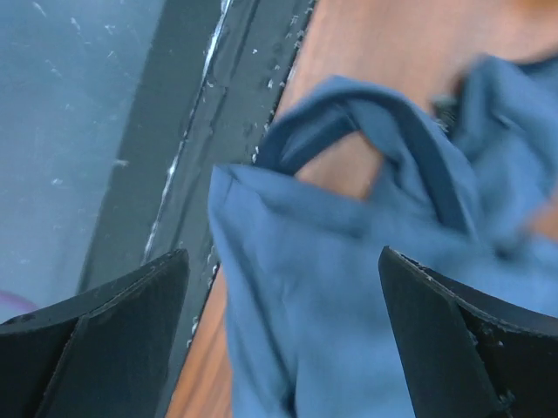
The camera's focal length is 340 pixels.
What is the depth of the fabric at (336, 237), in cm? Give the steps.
Physical span ≈ 24.3 cm
Opposite edges: (214, 237), (541, 237)
Span in pixels = 541 − 214 = 327 px
Distance from the camera = focal length × physical span / span in pixels = 340 × 24.3 / 327 = 25.3 cm
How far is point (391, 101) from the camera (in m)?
0.22
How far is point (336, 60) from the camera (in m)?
0.26
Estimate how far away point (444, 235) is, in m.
0.22
